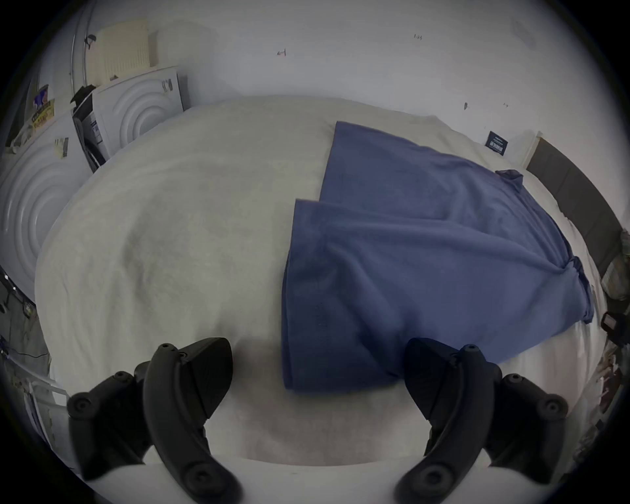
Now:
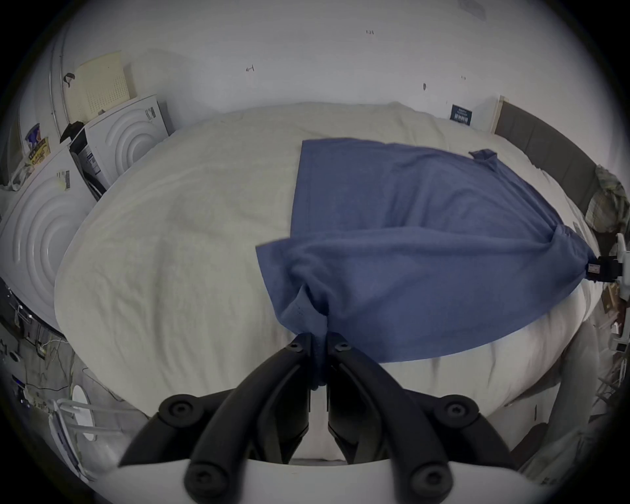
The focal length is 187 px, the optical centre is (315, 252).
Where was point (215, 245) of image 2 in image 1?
[180, 310]
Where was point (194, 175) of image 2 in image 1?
[183, 166]
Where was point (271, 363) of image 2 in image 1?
on the gripper
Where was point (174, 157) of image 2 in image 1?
[174, 138]
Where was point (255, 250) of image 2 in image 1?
moved
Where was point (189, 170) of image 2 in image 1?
[181, 158]
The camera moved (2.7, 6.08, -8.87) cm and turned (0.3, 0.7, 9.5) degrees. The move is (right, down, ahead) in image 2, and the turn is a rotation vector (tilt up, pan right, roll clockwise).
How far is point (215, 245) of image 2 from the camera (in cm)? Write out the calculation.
In image 1: (180, 310)
Lens distortion: too large to triangulate
Depth by eye: about 18.7 cm
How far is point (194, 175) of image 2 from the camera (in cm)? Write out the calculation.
In image 1: (183, 166)
Lens distortion: too large to triangulate
Depth by eye: about 29.2 cm
